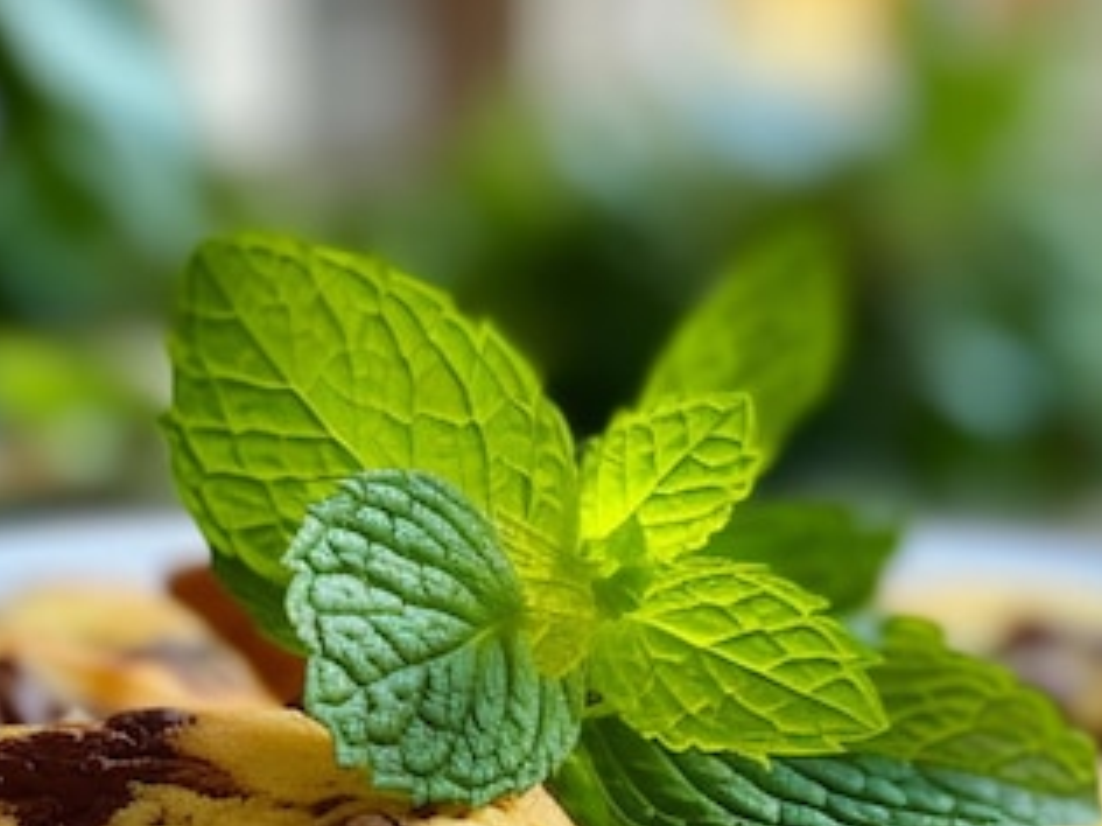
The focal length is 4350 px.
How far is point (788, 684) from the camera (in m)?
0.31
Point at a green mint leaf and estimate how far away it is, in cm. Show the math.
Location: (802, 799)
Edge pixels: (592, 782), (1086, 817)
Span in pixels = √((1086 − 592)² + (817 − 782)²) = 495 px
Physical span ≈ 3.6 cm
Depth = focal length × physical span / span in pixels = 4350 × 3.6 / 495 = 31.6 cm
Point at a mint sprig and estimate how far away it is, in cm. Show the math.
Location: (585, 568)
Edge pixels: (173, 358), (1096, 813)
Span in pixels = √((1096 − 173)² + (813 − 358)²) = 1029 px
Physical span ≈ 7.4 cm
Depth = focal length × physical span / span in pixels = 4350 × 7.4 / 1029 = 31.3 cm
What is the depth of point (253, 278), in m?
0.32
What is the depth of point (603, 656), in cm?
31.3
